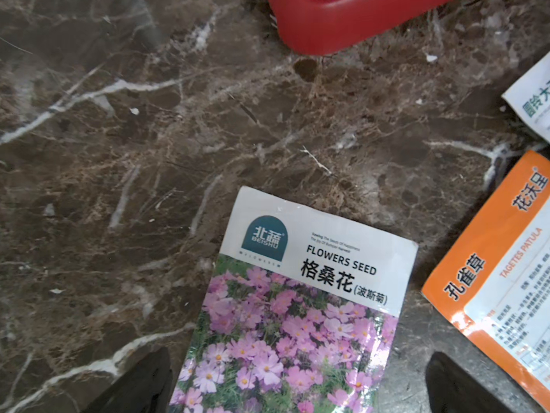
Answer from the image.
Prompt: Would the gripper still be short of the pink shop-drawing seed packet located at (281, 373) after advancing 20 millimetres in the direction it points? Return JSON.
Response: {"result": true}

Prompt: If the jaws kept going straight ahead, would they pass within 30 millimetres of the pink shop-drawing seed packet? Return JSON.
Response: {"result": false}

